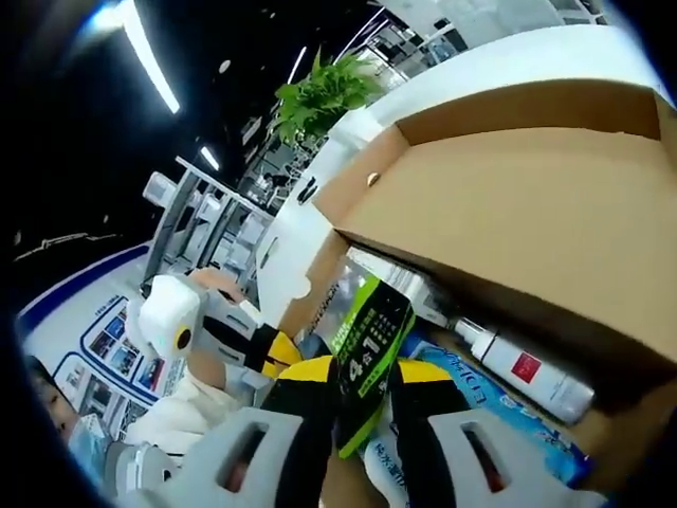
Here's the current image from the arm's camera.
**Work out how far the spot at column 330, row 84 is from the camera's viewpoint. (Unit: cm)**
The depth is 46.9 centimetres.

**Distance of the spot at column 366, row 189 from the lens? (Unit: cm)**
Roughly 24.8 centimetres from the viewpoint.

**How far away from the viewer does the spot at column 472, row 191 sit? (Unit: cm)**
12.1 centimetres.

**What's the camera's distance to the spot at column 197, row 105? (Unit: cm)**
About 188.8 centimetres.

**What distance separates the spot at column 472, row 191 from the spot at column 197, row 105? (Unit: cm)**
The distance is about 353.1 centimetres.

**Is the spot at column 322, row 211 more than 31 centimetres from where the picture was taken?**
no

